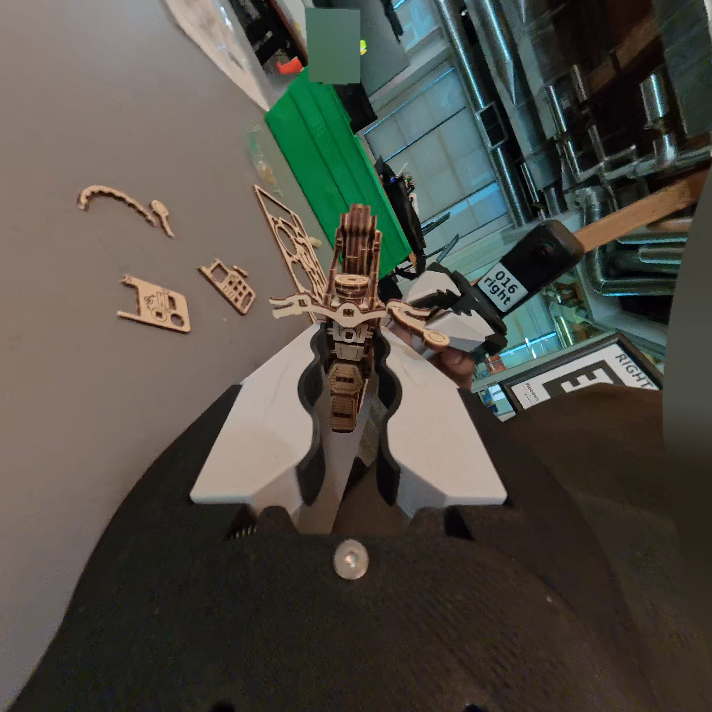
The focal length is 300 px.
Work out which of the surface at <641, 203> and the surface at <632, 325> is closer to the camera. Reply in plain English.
Pretty sure it's the surface at <641, 203>.
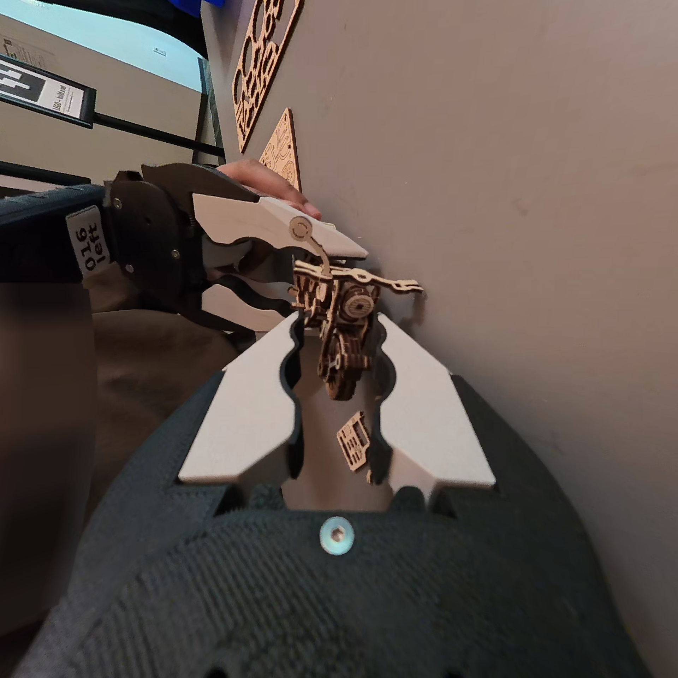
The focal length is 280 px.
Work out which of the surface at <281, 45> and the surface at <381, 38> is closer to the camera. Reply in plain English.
Pretty sure it's the surface at <381, 38>.
